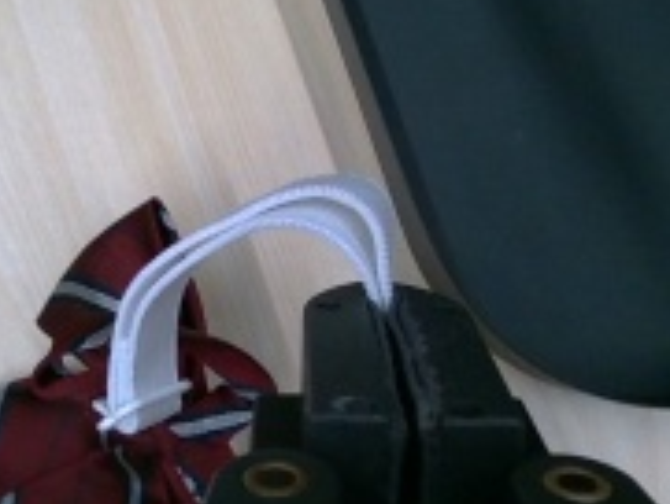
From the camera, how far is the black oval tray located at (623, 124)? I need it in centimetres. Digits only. 25.6
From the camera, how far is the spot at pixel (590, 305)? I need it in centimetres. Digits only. 25.0
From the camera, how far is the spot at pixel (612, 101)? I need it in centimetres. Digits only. 25.7
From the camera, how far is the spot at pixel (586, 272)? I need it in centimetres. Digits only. 25.1
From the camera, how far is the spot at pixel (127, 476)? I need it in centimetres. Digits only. 22.8
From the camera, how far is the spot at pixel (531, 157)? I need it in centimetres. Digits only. 25.3
